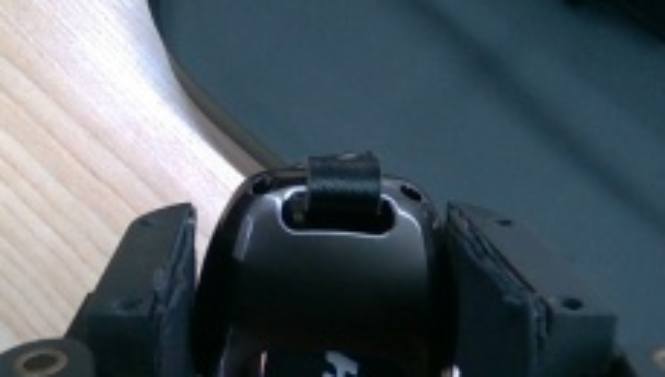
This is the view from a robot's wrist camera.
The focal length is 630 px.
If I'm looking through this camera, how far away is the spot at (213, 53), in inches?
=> about 10.1 inches
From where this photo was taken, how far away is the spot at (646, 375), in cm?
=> about 6.7 centimetres
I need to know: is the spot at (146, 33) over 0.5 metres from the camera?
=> no
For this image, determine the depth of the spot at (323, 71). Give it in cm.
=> about 25.9 centimetres
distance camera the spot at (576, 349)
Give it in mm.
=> about 72 millimetres
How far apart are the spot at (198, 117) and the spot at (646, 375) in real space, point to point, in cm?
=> about 20.7 centimetres
